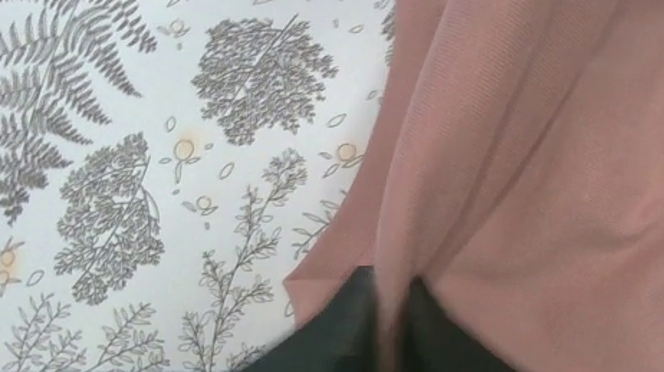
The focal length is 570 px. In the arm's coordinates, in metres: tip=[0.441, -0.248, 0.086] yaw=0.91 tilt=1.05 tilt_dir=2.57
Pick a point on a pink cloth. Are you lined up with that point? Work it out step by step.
Pink cloth: pixel (612, 164)
Where the gripper would land, going straight down: (418, 290)
Error right in the picture ≈ 0.068 m
Error up in the picture ≈ 0.039 m
Picture right, in the arm's axes = (cos(yaw), sin(yaw)) = (cos(0.91), sin(0.91)) = (0.614, 0.790)
Picture up, in the arm's axes = (-sin(yaw), cos(yaw)) = (-0.790, 0.614)
Move = error right * picture right + error up * picture up = 0.068 * (0.614, 0.790) + 0.039 * (-0.790, 0.614) = (0.011, 0.078) m
New position = tip + move = (0.441, -0.248) + (0.011, 0.078) = (0.452, -0.170) m
Length of the move = sqrt(0.011^2 + 0.078^2) = 0.079 m
Lined up (within 0.02 m)? 0.079 >= 0.02, so no
